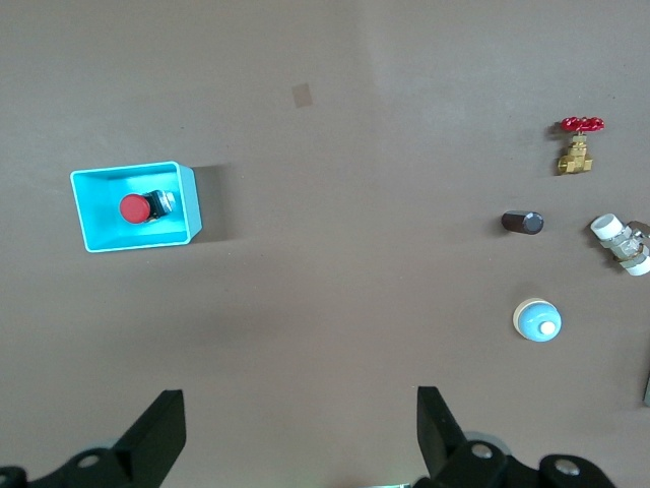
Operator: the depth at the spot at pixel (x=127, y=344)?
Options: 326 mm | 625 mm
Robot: 625 mm
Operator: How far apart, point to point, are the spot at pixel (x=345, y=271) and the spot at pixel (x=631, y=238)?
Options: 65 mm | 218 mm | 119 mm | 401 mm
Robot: 401 mm
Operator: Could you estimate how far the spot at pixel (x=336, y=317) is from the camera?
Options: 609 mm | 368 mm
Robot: 609 mm
